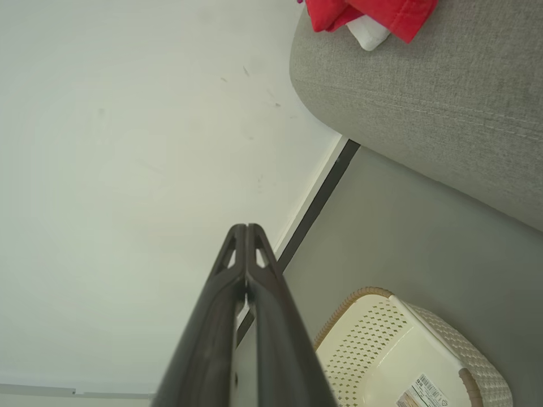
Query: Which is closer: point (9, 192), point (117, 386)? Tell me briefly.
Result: Point (9, 192) sits closer.
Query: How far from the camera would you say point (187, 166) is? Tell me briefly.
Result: Its depth is about 62.8 centimetres.
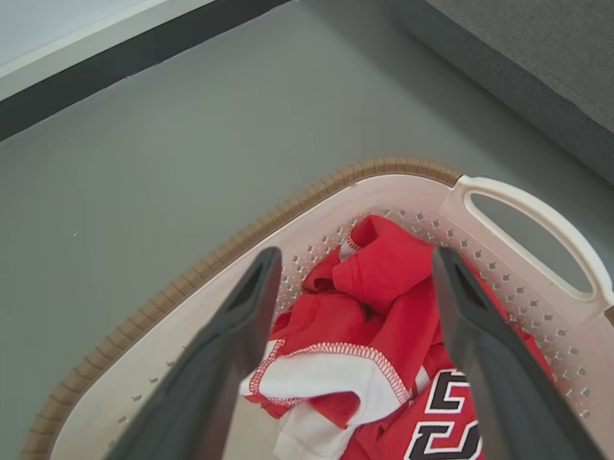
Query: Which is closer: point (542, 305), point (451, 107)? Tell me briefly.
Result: Point (542, 305) sits closer.
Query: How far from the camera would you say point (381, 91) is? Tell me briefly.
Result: Its depth is about 45.8 centimetres.
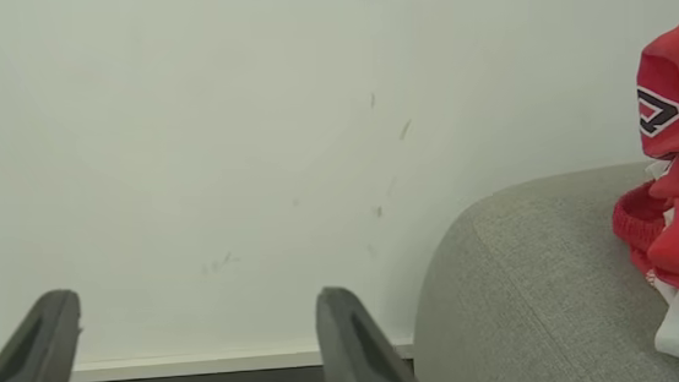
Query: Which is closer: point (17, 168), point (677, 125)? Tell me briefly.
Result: Point (677, 125) sits closer.
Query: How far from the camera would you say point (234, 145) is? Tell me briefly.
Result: Its depth is about 64.8 centimetres.
